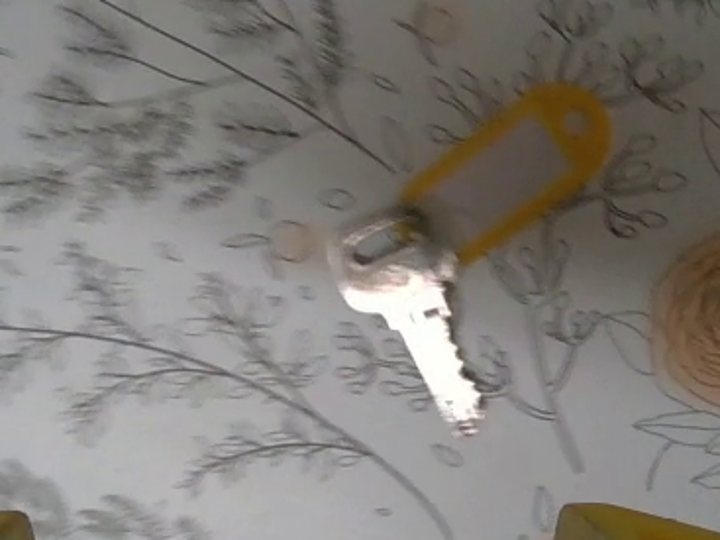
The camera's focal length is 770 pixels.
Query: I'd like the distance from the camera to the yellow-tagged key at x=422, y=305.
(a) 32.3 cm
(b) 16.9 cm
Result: (b) 16.9 cm
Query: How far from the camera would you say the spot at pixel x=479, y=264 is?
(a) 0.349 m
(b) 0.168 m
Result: (b) 0.168 m
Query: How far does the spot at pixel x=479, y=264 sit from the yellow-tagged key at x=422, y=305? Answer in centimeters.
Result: 1.5 cm
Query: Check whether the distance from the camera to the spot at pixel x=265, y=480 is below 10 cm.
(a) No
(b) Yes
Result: (a) No
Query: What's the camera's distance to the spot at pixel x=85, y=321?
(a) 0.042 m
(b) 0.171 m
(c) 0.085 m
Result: (b) 0.171 m
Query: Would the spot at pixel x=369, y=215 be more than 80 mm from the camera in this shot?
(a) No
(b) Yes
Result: (b) Yes
